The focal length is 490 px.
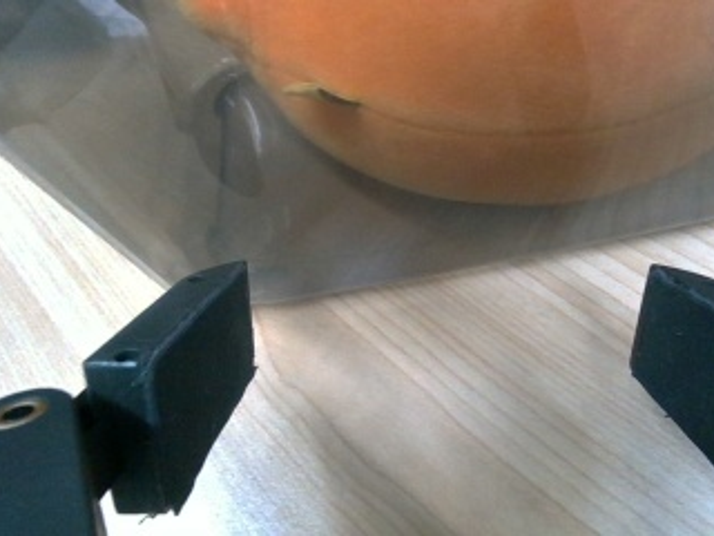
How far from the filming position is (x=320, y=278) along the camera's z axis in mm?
143

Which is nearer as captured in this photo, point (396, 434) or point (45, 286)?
point (396, 434)

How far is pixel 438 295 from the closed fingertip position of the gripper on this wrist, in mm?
25

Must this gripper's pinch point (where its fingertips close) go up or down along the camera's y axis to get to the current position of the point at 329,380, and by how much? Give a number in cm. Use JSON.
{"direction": "down", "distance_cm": 2.3}

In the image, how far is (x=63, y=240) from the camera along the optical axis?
0.167 meters

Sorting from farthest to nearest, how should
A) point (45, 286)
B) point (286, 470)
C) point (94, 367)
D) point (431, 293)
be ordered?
point (45, 286) > point (431, 293) > point (286, 470) > point (94, 367)

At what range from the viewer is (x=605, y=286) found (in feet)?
0.423

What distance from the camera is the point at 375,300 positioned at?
13.7 centimetres

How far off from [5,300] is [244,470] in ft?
0.320

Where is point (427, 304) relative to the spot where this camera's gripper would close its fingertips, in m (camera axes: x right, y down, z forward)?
(0.002, 0.004, 0.023)

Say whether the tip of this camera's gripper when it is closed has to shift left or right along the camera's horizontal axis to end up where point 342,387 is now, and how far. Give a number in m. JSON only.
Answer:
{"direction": "left", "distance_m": 0.021}

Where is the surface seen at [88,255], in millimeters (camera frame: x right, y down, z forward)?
(-86, -4, 162)

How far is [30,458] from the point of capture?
0.172ft

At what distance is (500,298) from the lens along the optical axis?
132mm

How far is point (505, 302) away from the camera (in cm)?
13.1

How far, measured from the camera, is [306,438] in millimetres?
119

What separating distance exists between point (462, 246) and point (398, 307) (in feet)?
0.085

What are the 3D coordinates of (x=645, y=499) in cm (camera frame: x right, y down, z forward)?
(6.3, 5.0, 10.0)

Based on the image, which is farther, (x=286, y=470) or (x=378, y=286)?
(x=378, y=286)

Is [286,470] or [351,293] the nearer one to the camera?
[286,470]

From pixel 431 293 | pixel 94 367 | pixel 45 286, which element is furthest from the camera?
pixel 45 286

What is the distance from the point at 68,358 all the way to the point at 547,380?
13.0 cm

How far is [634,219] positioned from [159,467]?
0.438 ft

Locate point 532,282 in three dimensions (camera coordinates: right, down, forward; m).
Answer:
(0.049, 0.004, 0.133)

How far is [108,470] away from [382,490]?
6.4cm

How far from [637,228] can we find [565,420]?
6.3cm

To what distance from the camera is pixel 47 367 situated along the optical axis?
14.1 cm
